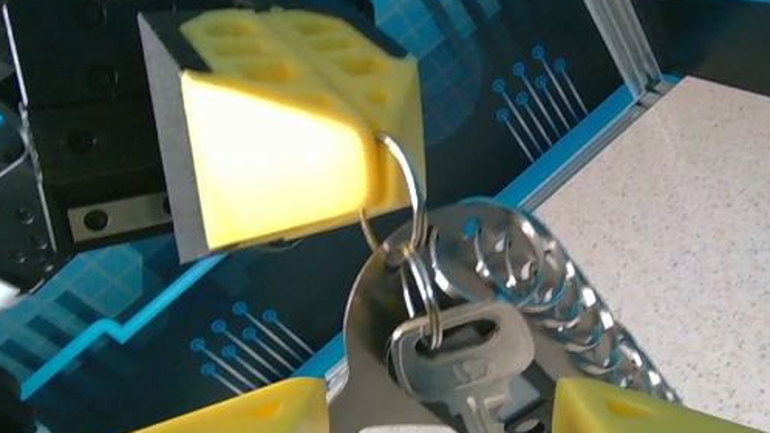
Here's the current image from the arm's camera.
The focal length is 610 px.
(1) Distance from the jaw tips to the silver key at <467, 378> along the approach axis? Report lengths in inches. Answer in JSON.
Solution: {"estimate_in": 0.6}
